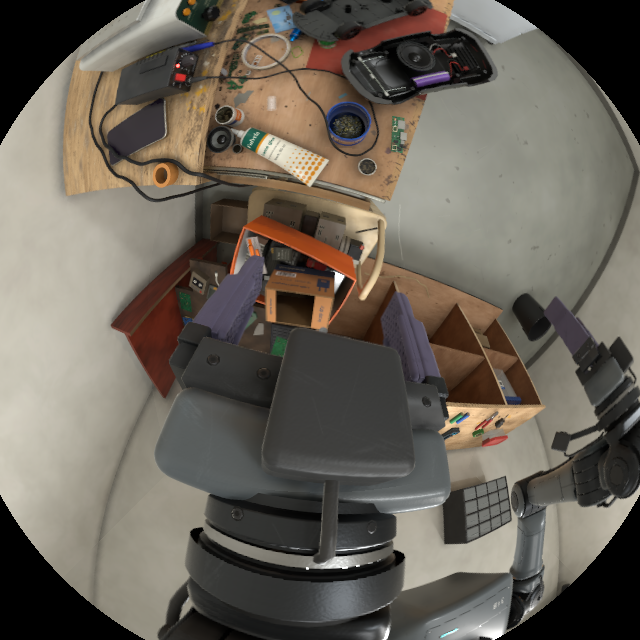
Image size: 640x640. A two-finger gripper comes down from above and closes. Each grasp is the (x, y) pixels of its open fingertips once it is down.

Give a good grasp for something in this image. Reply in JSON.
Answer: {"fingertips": [[364, 180], [369, 153]]}

